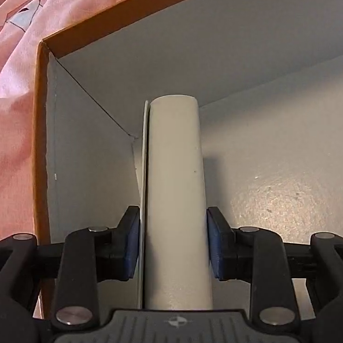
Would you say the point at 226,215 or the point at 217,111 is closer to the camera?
the point at 226,215

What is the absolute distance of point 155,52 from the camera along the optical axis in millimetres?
190

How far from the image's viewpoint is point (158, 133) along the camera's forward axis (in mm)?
168

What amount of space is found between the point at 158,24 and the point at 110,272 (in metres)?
0.129

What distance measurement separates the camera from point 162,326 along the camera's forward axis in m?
0.059

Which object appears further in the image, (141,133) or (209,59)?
(141,133)

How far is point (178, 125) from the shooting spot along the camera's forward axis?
17.0cm

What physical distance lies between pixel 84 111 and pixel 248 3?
11.5 centimetres

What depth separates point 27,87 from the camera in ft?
0.846

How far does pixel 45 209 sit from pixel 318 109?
186 millimetres

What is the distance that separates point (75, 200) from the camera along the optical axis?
16.1cm

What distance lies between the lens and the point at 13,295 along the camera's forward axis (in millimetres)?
69

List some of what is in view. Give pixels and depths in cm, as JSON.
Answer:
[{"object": "flat white box", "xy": [176, 175], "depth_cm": 15.4}]

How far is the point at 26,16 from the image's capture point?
340 millimetres

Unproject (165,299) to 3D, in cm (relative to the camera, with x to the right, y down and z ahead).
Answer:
(-0.2, 4.9, 12.6)

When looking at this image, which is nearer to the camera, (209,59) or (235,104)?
(209,59)

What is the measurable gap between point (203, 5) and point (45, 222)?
133 mm

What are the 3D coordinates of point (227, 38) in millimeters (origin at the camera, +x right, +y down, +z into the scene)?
(33, -78, 191)
